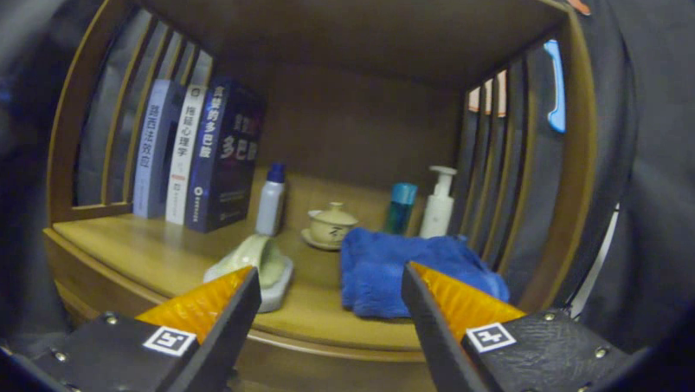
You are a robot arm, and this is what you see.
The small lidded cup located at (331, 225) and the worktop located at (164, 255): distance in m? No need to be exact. 0.25 m
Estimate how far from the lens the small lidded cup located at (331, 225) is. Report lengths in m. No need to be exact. 0.44 m
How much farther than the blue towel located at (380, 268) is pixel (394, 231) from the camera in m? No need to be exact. 0.21 m
